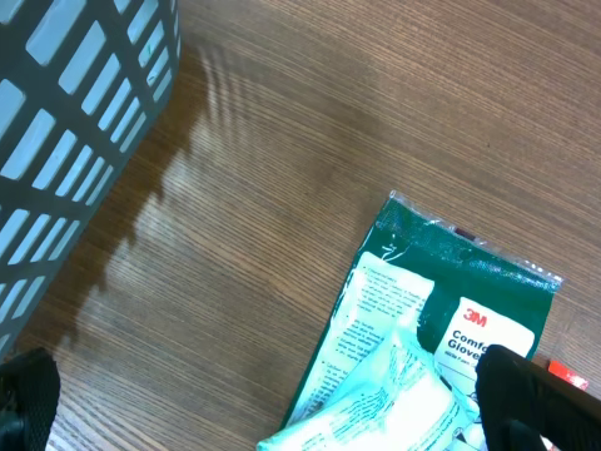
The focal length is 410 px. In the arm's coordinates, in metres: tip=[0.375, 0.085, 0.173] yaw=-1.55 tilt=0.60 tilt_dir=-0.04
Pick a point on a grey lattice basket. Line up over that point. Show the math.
Grey lattice basket: at (20, 85)
Where the gripper would land: (259, 313)
Gap right in the picture ~ -0.073 m
Gap up in the picture ~ 0.078 m
Picture right, in the arm's axes = (cos(yaw), sin(yaw)) = (cos(-1.55), sin(-1.55)) = (0.021, -1.000)
Picture up, in the arm's axes = (-sin(yaw), cos(yaw)) = (1.000, 0.021)
Move = gap right * picture right + gap up * picture up = -0.073 * (0.021, -1.000) + 0.078 * (1.000, 0.021) = (0.076, 0.075) m
New position = tip + move = (0.375, 0.085) + (0.076, 0.075) = (0.451, 0.160) m
Distance to move = sqrt(0.076**2 + 0.075**2) = 0.107 m
Lined up before the move (within 0.02 m)? 0.107 >= 0.02, so no
